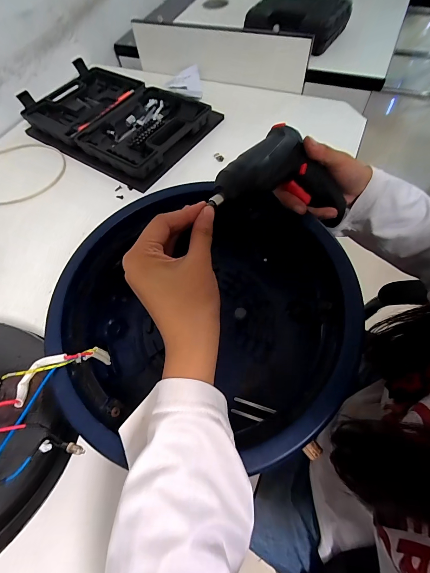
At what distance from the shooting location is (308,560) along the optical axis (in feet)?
1.23

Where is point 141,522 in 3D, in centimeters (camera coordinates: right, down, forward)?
(-4.0, 12.8, 14.8)

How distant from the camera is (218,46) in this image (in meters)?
0.58

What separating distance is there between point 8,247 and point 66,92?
39.0 cm

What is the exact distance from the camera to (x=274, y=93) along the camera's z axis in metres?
0.59

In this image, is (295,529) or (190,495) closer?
(190,495)

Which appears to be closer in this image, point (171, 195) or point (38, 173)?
point (171, 195)

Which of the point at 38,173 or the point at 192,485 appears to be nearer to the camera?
the point at 192,485

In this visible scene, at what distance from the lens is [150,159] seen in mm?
457

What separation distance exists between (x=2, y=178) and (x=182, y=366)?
55.2 centimetres

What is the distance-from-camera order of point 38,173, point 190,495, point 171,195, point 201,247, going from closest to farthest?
point 190,495 → point 201,247 → point 171,195 → point 38,173

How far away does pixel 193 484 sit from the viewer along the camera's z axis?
0.508 ft

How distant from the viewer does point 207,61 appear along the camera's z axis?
23.60 inches

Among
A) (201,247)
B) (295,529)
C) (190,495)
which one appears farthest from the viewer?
(295,529)

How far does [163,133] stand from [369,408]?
1.796ft

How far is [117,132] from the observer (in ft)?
1.74

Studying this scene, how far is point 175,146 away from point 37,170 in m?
0.27

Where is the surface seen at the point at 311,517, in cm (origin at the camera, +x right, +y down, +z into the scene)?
(13.7, 32.7, 38.6)

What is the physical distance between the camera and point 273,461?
7.89 inches

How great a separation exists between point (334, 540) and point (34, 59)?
1.01m

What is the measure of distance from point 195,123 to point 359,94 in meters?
0.38

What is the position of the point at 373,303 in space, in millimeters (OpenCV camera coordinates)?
(320, 35, 551)

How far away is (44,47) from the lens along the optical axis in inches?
23.78
